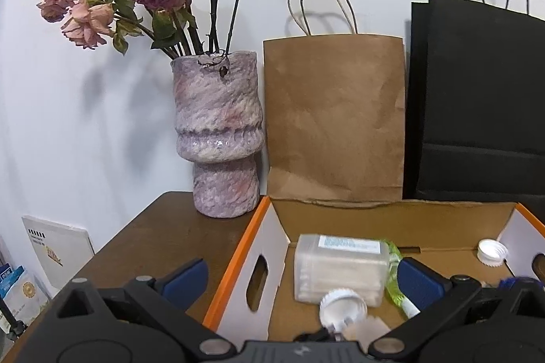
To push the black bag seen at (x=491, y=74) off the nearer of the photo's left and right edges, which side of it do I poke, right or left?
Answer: Left.
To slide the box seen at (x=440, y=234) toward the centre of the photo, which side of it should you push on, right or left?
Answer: Right.
